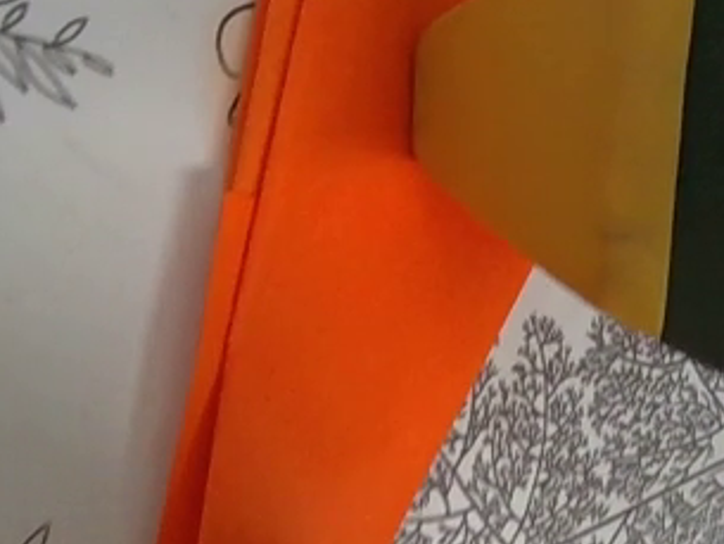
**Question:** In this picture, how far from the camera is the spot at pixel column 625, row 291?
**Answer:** 78 mm

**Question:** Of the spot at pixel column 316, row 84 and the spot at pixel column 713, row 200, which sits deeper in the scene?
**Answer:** the spot at pixel column 316, row 84

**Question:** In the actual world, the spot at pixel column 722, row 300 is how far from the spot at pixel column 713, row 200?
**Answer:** 8 mm

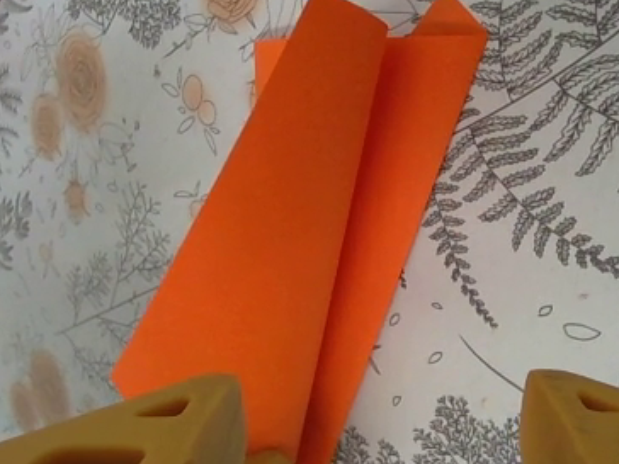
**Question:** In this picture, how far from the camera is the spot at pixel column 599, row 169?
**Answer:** 138 mm

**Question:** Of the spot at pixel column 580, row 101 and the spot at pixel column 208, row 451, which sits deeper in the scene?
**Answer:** the spot at pixel column 580, row 101

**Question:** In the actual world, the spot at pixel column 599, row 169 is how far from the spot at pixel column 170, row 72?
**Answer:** 157 mm

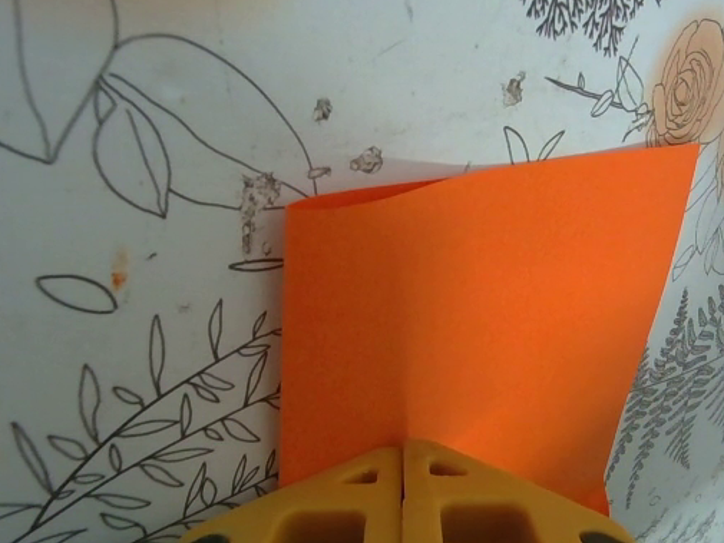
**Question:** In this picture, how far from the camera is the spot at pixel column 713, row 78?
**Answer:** 110 mm

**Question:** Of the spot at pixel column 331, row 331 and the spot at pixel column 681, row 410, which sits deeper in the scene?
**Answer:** the spot at pixel column 681, row 410

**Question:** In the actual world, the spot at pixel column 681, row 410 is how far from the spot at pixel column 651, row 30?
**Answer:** 127 mm

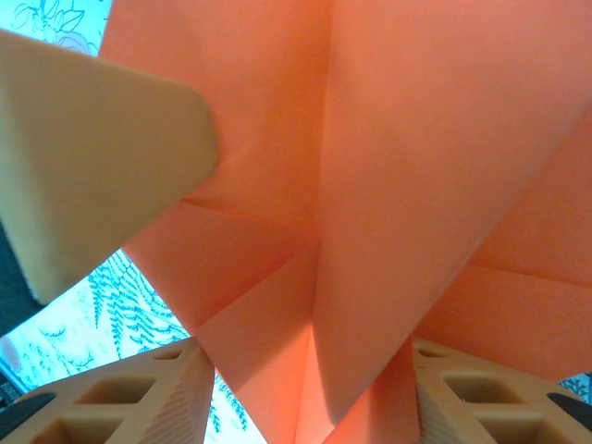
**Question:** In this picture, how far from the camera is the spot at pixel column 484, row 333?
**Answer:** 80 mm

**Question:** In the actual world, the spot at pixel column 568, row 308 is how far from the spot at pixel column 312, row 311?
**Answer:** 55 mm

